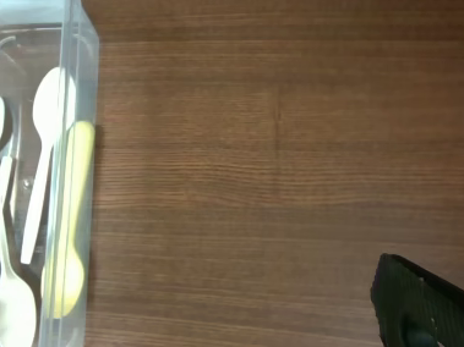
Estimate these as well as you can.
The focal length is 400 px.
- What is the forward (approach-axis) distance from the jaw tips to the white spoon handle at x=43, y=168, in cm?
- Still 22.9 cm.
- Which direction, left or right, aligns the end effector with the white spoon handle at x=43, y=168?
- I'm going with left.
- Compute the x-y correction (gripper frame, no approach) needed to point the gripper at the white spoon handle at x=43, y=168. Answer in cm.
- Go 12.2 cm left and 10.7 cm down.
